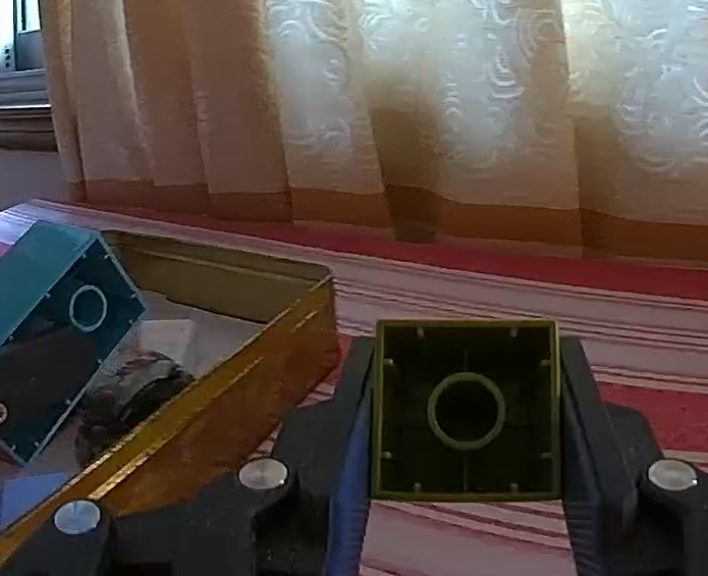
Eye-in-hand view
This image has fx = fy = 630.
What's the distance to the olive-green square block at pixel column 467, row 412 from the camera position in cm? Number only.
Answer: 10.3
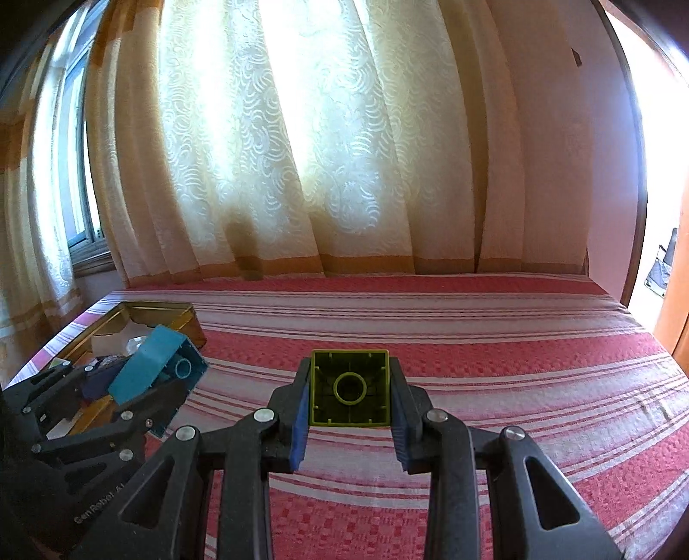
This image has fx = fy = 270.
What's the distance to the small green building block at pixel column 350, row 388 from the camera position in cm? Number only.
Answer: 10.2
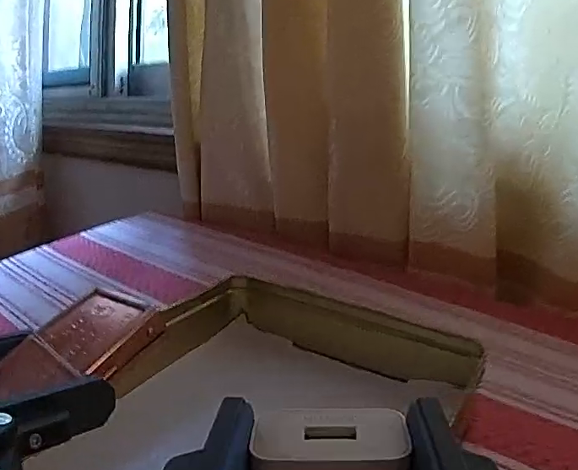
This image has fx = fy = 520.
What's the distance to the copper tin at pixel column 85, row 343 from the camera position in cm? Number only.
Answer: 18.1
